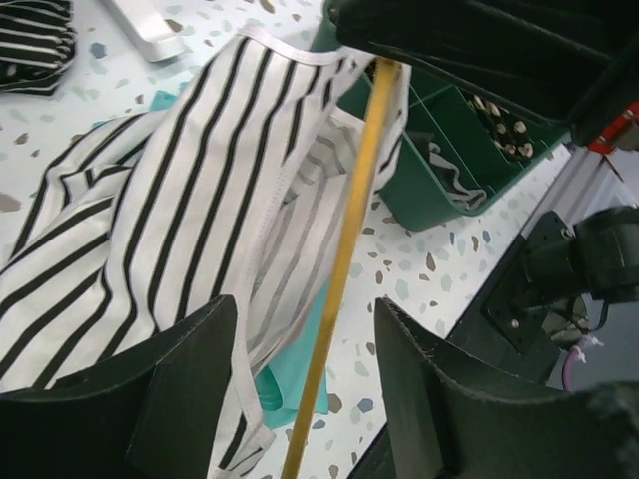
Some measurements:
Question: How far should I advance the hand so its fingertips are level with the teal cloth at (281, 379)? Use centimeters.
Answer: 2.9

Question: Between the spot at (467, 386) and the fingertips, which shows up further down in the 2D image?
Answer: the spot at (467, 386)

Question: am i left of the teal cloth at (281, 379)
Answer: no

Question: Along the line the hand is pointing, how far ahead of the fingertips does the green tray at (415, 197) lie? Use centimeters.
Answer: 19.2

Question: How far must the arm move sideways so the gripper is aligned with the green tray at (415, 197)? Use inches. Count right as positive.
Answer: 3.7

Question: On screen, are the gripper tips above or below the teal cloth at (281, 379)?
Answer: above

